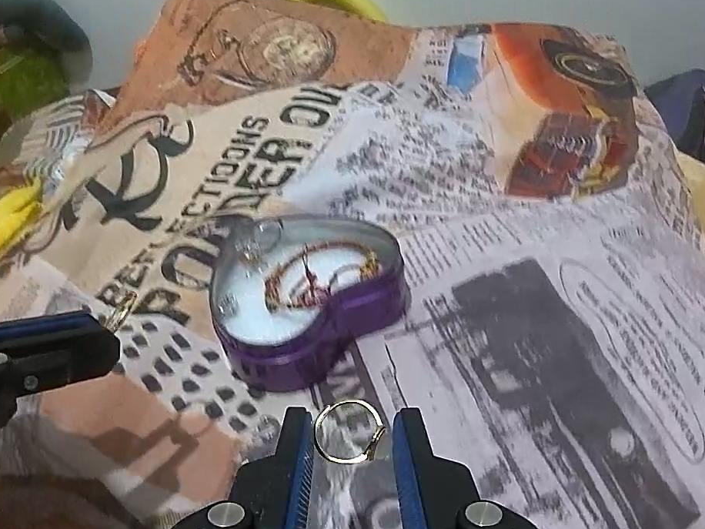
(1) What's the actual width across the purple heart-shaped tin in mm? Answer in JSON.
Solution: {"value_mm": 99}
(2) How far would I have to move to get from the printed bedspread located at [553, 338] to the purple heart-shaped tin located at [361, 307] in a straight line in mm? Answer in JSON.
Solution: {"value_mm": 96}
